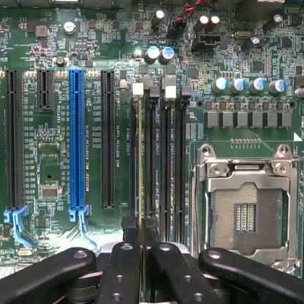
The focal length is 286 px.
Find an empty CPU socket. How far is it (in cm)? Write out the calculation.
Location: (247, 215)
Opposite edges: (206, 204), (297, 204)
Apparent size = 297 - 206 = 91 px
True size: about 6.6 cm
Depth = focal length * true size / apparent size = 286 * 6.6 / 91 = 20.7 cm
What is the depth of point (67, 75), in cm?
19.1
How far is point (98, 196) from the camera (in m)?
0.195
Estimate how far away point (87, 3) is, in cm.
18.3
